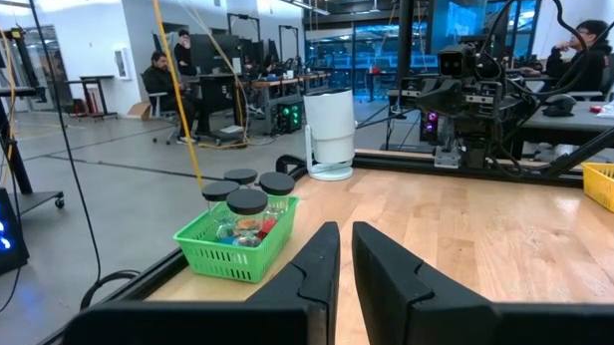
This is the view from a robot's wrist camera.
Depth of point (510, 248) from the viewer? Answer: About 430 millimetres
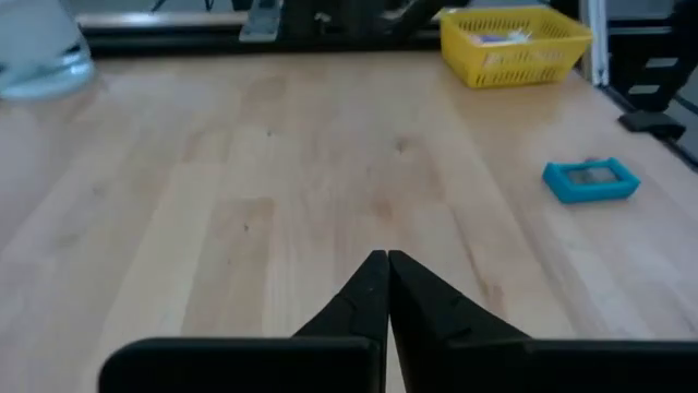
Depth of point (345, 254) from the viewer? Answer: About 248 millimetres
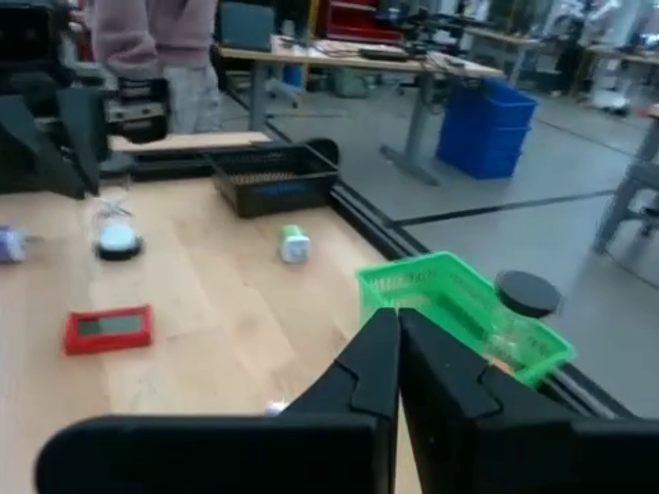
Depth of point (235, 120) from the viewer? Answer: About 3316 millimetres
